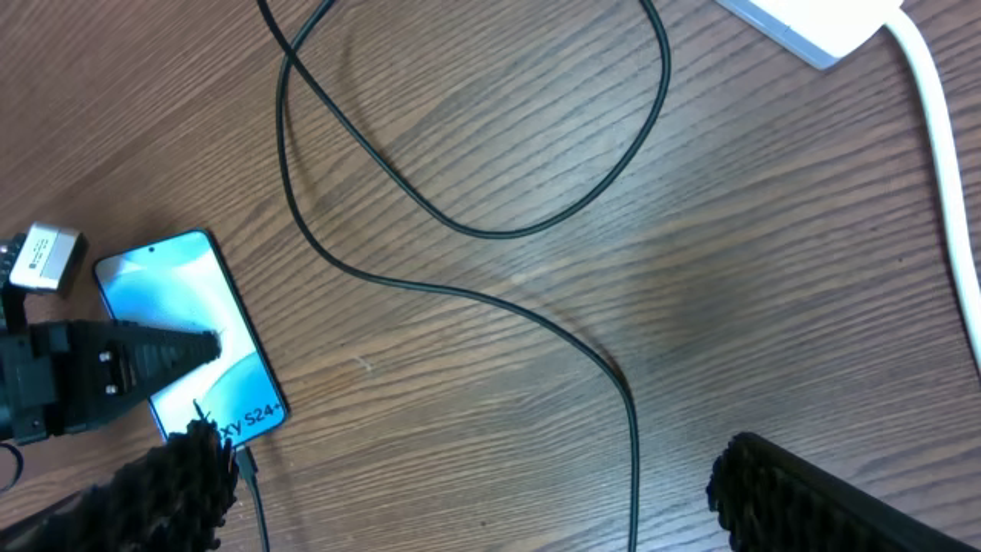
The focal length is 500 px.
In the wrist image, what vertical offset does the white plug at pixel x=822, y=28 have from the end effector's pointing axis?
80 mm up
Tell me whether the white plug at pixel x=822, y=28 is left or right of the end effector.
right
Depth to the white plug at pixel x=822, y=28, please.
228 mm
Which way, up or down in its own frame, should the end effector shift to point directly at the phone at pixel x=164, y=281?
down
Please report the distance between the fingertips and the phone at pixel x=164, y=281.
379 mm
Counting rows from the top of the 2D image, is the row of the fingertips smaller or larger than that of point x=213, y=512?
smaller
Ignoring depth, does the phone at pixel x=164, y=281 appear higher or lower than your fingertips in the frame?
higher
